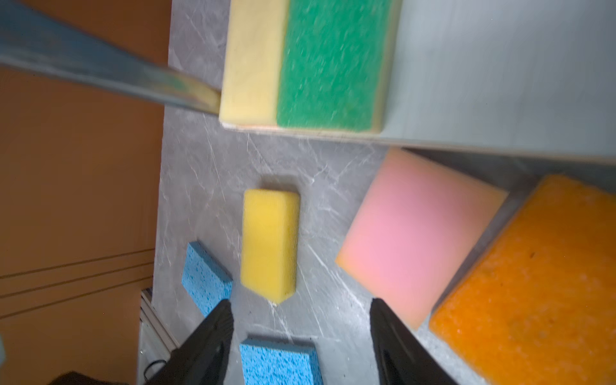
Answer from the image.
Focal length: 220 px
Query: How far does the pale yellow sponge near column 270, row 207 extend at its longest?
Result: 11.2 centimetres
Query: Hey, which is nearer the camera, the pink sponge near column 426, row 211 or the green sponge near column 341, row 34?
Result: The green sponge
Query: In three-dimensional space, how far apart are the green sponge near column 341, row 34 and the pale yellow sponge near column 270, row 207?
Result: 16.3 centimetres
